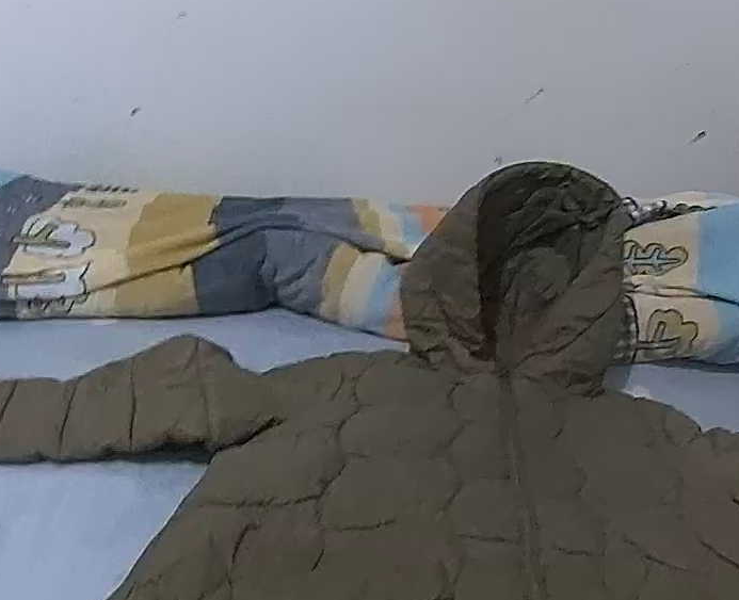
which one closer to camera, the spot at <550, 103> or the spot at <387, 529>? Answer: The spot at <387, 529> is nearer.
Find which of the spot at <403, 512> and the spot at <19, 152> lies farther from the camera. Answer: The spot at <19, 152> sits farther back.
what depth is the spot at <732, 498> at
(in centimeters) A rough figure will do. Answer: It's about 52 centimeters away.
